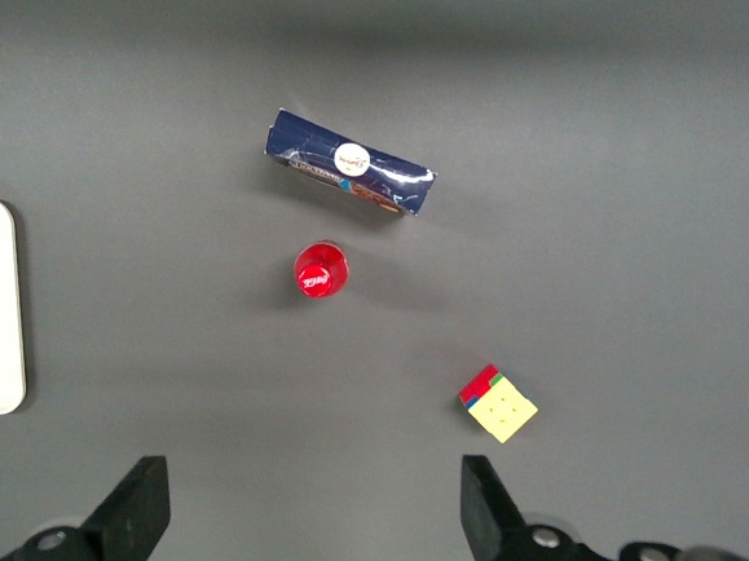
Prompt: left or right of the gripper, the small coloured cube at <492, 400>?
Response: right

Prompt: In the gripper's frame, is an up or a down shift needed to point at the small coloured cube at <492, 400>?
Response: down

